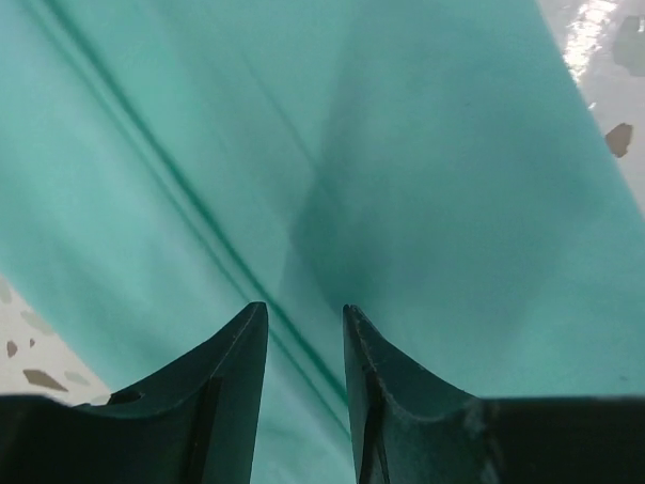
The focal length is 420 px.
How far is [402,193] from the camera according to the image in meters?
0.15

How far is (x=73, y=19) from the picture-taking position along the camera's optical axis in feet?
0.50

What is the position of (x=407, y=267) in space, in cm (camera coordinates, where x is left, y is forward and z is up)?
(-3.2, 15.7, -1.0)

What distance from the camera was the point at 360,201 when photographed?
15.2cm

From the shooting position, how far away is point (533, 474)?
3.0cm

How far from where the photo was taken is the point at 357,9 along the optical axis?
0.428 ft

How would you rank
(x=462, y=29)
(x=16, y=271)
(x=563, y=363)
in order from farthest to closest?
(x=16, y=271), (x=563, y=363), (x=462, y=29)

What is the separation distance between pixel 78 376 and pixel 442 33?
0.23 metres

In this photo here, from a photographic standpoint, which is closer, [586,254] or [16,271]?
[586,254]

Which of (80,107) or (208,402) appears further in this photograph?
(80,107)

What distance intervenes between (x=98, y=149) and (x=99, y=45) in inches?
1.53

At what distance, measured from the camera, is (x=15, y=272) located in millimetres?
202

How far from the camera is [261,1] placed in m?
0.14

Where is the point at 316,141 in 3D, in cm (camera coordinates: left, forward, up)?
(0.2, 14.8, 3.6)

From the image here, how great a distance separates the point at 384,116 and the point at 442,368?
0.334 ft

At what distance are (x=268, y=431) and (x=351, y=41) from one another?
0.17 metres

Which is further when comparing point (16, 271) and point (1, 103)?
point (16, 271)

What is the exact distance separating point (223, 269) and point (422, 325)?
0.08 m

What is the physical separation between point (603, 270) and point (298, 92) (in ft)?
0.40

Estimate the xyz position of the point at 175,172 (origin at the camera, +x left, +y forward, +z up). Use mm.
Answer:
(58, 164, 27)

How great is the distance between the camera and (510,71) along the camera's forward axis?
0.13m

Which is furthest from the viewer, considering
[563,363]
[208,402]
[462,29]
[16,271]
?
[16,271]

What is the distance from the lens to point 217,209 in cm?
16.6
